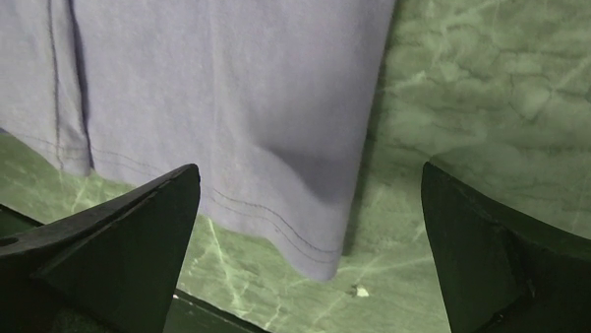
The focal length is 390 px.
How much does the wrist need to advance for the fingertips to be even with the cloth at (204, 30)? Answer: 2 inches.
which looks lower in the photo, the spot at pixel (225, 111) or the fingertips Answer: The fingertips.
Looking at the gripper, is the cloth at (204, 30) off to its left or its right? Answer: Left.
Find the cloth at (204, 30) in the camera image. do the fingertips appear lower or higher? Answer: Lower.
